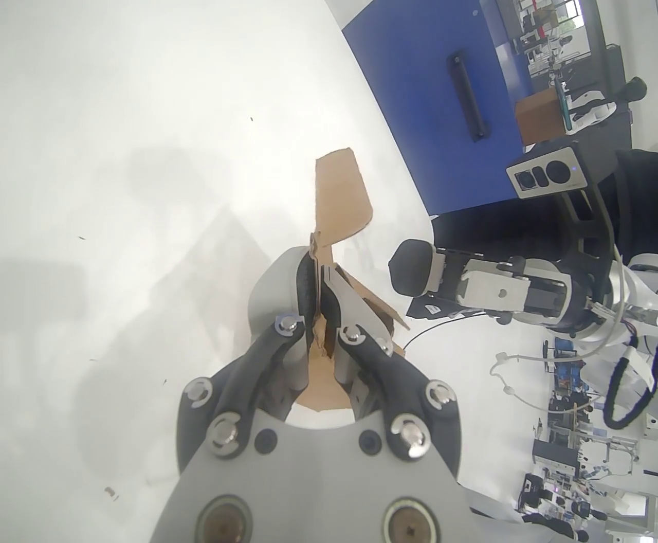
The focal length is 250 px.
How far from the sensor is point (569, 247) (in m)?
0.206

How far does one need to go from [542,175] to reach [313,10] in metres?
0.336

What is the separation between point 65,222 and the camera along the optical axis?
5.67 inches

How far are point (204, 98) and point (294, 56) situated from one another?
137 mm

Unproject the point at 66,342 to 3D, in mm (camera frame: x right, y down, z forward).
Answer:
(-157, 44, 141)

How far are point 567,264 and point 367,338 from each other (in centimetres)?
22.8

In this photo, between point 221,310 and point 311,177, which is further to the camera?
point 311,177

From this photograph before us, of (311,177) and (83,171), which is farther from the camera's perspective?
(311,177)

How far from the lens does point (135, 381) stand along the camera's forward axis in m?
0.163

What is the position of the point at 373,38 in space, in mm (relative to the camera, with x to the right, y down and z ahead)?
(89, -390, 391)

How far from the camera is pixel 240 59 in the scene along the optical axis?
228mm

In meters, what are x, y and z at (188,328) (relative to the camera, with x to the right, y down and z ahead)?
(-0.102, 0.044, 0.188)

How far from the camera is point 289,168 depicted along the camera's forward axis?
10.23 inches

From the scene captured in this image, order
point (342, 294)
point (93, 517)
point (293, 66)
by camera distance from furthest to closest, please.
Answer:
point (293, 66)
point (93, 517)
point (342, 294)

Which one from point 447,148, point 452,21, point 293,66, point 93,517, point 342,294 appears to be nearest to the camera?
point 342,294

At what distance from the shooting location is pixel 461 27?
0.324 metres

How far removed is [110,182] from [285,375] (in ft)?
0.591

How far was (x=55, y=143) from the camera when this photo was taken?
0.141 meters

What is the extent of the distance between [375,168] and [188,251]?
283 mm

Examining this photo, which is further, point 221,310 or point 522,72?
point 522,72

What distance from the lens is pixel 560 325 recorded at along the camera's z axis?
0.630 ft

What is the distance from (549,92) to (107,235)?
0.786 metres

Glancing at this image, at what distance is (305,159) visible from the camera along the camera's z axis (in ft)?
0.902
